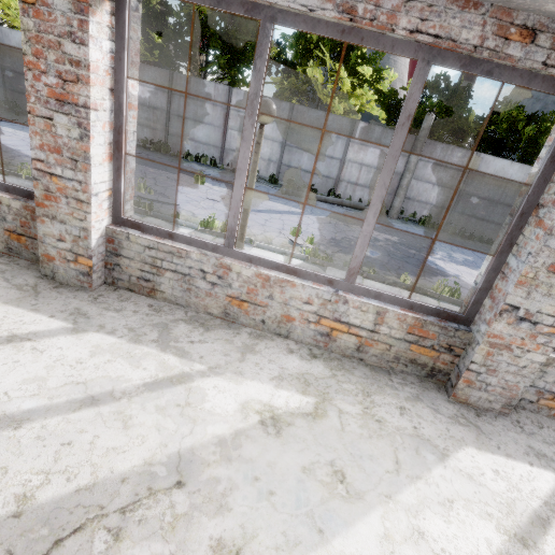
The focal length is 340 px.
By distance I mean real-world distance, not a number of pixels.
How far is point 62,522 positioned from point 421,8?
3945 millimetres

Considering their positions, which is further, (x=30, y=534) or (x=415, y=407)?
(x=415, y=407)

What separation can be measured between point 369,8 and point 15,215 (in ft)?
13.1

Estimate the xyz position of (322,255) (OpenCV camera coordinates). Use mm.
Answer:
(1274, -618, 9582)

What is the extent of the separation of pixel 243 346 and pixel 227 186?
39.3ft

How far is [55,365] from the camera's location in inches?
112

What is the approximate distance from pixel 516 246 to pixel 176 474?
3.26 m

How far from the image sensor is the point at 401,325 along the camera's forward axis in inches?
135

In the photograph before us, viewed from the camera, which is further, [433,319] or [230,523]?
[433,319]

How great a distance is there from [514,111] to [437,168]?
217 inches

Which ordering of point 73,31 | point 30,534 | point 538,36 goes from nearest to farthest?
1. point 30,534
2. point 538,36
3. point 73,31

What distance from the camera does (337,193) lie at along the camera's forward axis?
1735cm

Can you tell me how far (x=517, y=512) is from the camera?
246 centimetres

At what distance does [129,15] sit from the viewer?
2.99m

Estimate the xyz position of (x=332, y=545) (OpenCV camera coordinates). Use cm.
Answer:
(33, 159, 204)

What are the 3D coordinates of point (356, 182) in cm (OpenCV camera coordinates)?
(398, -475, 1694)

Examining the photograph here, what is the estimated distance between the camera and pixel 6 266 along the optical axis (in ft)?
12.8

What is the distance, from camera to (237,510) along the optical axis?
212 centimetres

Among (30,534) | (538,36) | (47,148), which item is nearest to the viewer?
(30,534)

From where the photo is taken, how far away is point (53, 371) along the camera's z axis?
2.78m

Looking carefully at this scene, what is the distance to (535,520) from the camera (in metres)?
2.44

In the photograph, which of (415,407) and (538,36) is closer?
(538,36)

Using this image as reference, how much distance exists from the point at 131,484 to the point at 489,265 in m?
3.36
